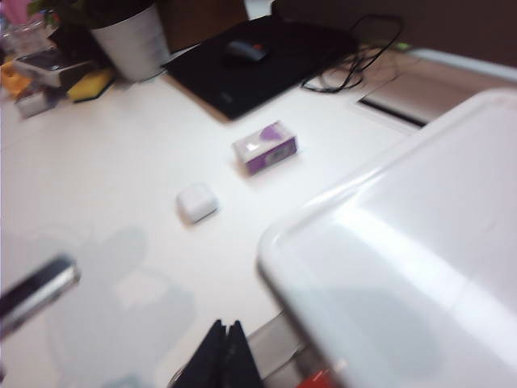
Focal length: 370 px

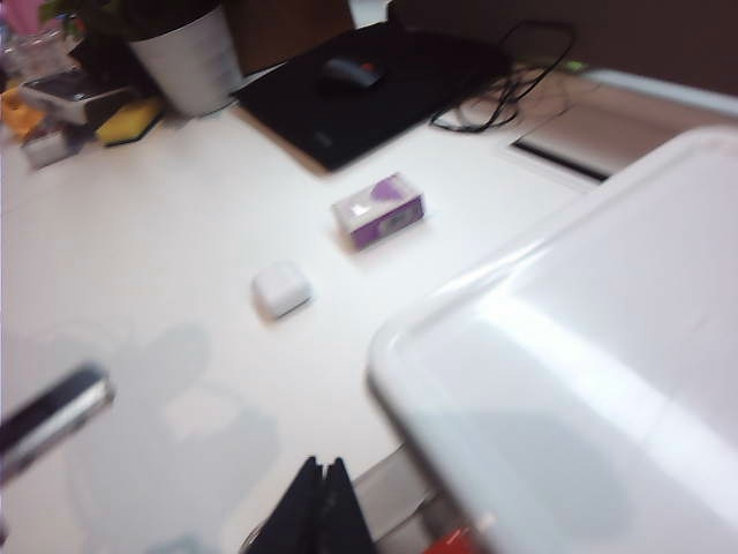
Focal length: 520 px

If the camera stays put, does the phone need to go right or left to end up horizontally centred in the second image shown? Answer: Right.
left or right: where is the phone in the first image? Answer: Left.
